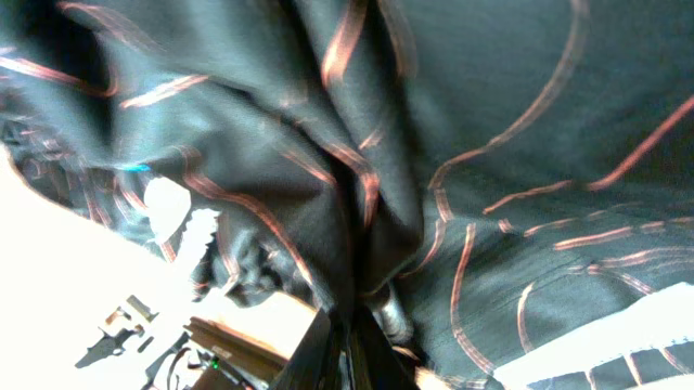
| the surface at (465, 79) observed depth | 69 millimeters |
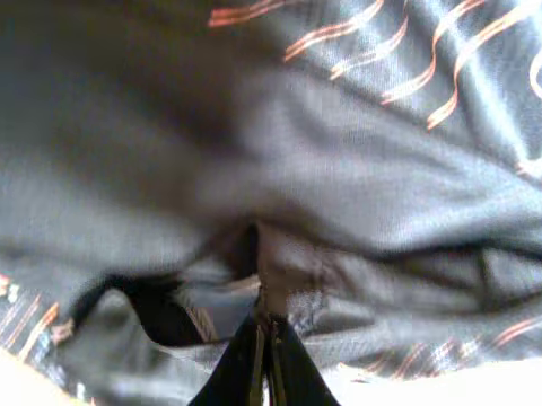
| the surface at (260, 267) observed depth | 123 millimeters |
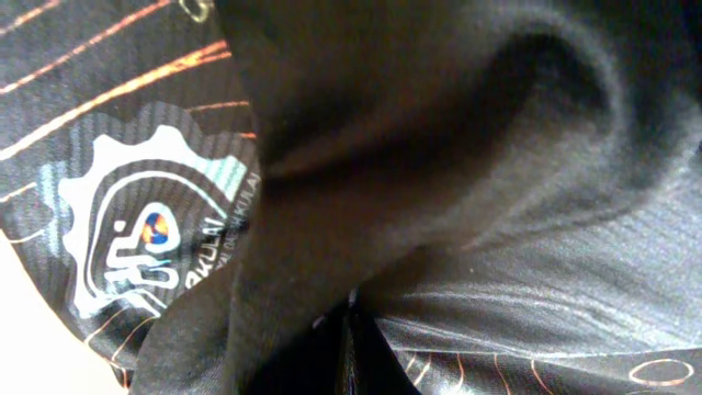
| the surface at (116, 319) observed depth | 101 millimeters |
